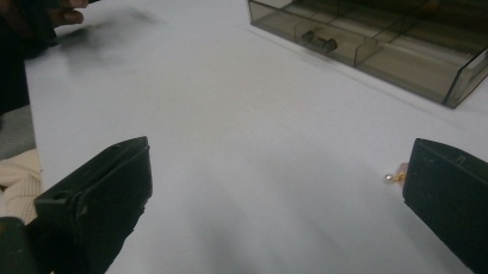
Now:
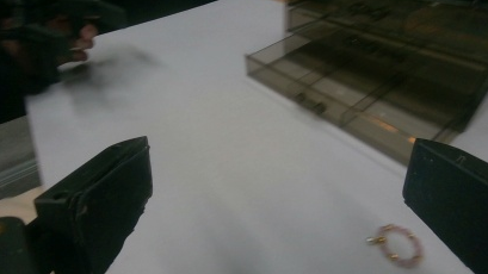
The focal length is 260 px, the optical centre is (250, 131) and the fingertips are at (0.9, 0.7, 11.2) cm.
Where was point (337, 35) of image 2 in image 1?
out of view
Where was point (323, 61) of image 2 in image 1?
out of view
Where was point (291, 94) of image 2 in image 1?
[298, 37]
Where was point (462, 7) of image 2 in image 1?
out of view
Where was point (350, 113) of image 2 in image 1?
[369, 46]
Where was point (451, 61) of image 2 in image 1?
out of view
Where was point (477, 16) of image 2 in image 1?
out of view
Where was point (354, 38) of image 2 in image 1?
out of view
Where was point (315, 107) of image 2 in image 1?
[325, 45]
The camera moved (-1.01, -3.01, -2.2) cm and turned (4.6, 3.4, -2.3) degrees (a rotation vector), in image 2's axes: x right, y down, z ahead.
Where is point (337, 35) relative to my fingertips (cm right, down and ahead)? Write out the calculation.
In image 1: out of view, so can't triangulate
Estimated depth ~ 29.2 cm
Right of the camera ~ 9.8 cm
Down from the camera ~ -11.0 cm
Offset = (right, down, depth) - fingertips = (9.8, -11.0, 29.2) - (0.9, 0.7, 11.2) = (8.9, -11.7, 18.0) cm
Between the fingers? no
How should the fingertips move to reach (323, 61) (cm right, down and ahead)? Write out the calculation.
In image 1: out of view, so can't triangulate
Estimated depth ~ 34.4 cm
Right of the camera ~ 9.8 cm
Down from the camera ~ -9.4 cm
Offset = (right, down, depth) - fingertips = (9.8, -9.4, 34.4) - (0.9, 0.7, 11.2) = (8.9, -10.1, 23.2) cm
Between the fingers? no
